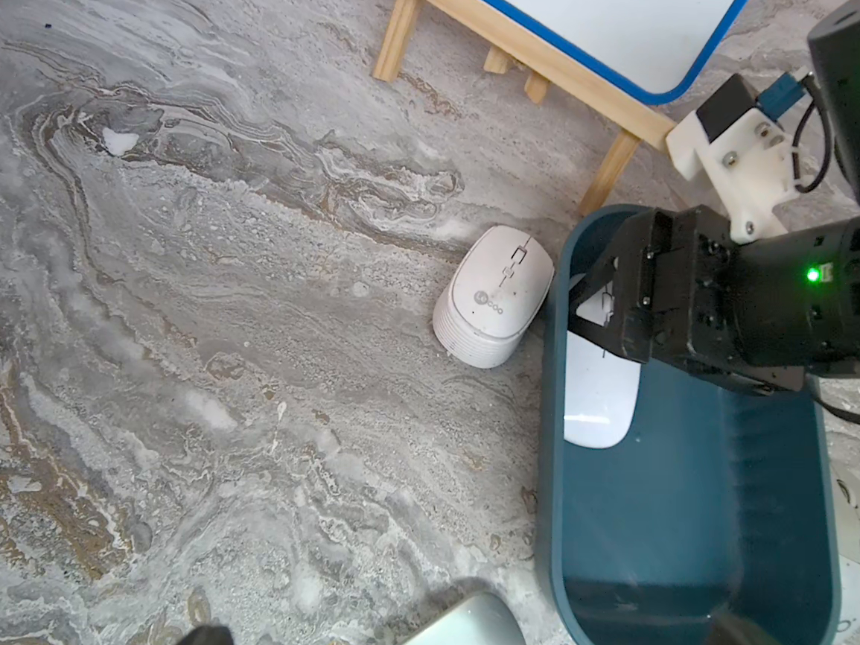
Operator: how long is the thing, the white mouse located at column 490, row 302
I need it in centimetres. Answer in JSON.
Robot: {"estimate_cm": 9.1}
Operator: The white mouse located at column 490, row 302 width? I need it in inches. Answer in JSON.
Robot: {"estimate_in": 2.2}
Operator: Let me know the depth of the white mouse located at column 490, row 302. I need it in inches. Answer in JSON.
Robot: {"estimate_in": 12.1}
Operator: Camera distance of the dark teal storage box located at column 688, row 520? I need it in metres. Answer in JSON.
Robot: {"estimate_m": 0.322}
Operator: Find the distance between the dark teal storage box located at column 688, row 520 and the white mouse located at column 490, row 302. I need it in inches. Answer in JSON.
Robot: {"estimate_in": 7.2}
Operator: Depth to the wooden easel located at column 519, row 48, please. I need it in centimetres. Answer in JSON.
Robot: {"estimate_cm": 29.3}
